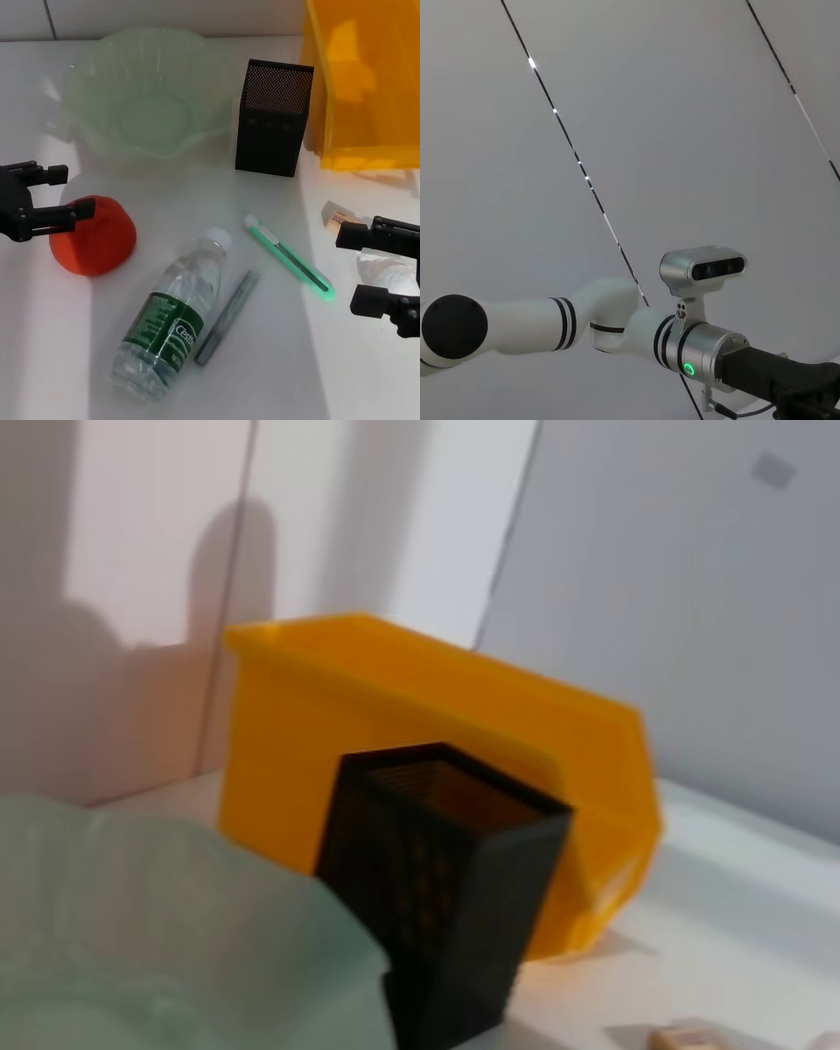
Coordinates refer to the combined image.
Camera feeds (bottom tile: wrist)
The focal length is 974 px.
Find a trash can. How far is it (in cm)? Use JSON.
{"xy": [306, 741], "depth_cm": 49.4}
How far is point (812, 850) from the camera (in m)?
0.77
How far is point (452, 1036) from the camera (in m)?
0.41
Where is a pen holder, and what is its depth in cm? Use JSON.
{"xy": [452, 885], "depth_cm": 35.9}
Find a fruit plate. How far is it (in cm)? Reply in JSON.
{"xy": [68, 899], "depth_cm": 40.4}
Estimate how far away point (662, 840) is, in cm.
71.6
